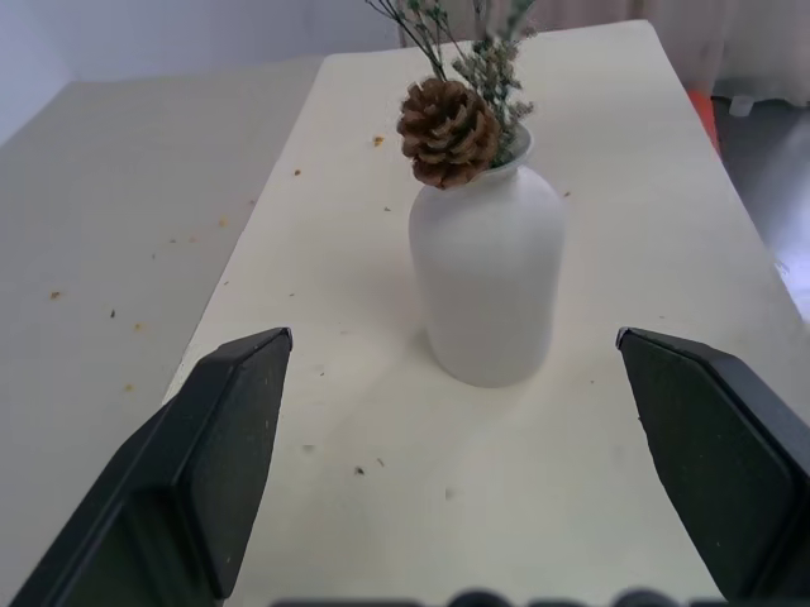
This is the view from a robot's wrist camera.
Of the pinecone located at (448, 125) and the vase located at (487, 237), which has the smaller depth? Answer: The pinecone, I think.
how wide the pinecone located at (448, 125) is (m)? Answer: Probably around 0.035 m.
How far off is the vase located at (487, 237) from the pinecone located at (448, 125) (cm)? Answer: 5.6 cm or so.
